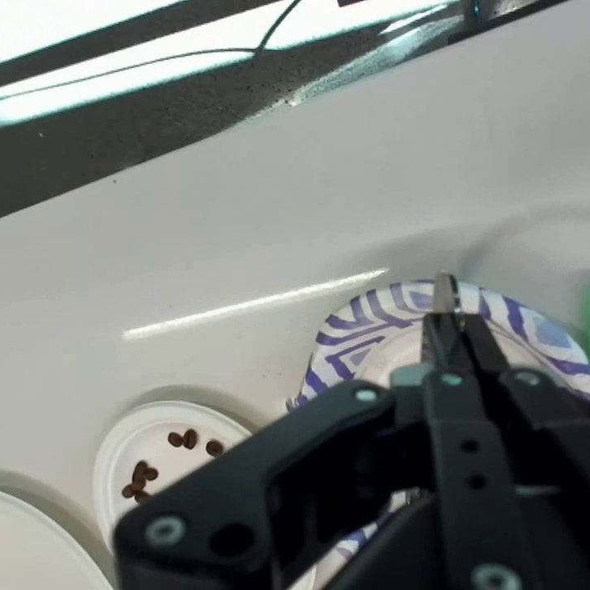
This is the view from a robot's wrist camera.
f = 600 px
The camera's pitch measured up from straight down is 30°.
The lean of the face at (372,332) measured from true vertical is 38°.
